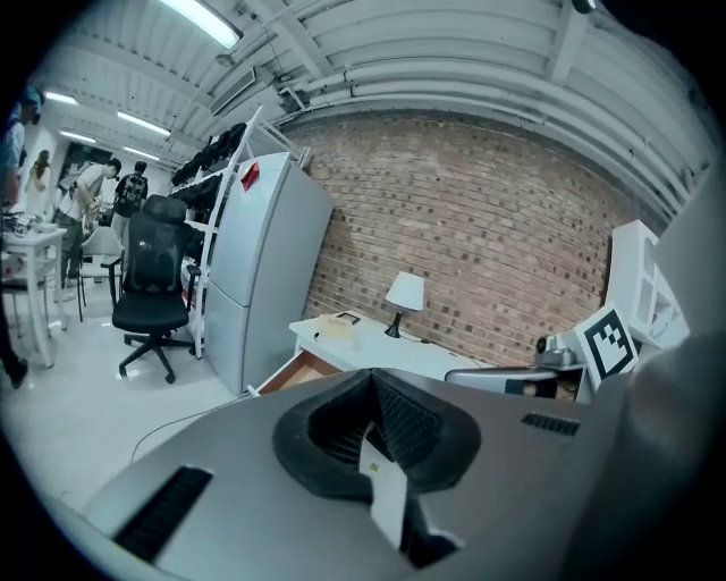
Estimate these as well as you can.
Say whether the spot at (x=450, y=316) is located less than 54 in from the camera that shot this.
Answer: yep
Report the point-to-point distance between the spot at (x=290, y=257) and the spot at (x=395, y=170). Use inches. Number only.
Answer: 39.1
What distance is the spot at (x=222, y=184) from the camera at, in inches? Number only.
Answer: 33.8
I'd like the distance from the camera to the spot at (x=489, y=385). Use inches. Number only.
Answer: 4.7
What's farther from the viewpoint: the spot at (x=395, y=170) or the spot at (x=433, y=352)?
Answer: spot at (x=395, y=170)
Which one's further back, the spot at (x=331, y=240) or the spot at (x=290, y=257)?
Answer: spot at (x=331, y=240)
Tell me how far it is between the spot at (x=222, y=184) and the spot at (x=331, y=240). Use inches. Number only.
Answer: 35.6
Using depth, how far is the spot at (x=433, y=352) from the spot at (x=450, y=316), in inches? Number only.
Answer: 10.6
